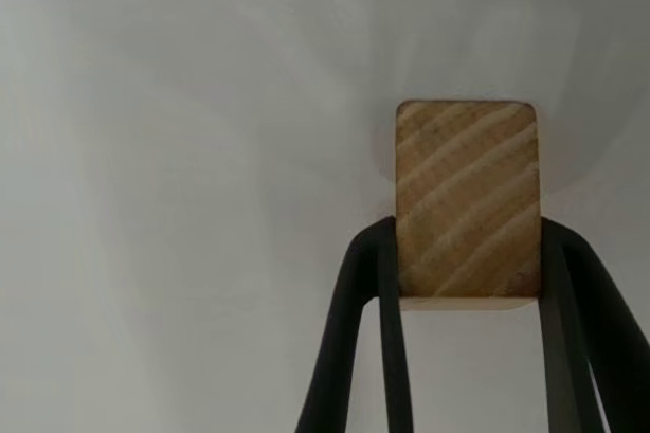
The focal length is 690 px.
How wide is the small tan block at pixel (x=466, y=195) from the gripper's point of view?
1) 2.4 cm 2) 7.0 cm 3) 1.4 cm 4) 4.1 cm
1
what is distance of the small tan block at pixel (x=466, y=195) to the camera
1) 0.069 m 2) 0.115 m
2
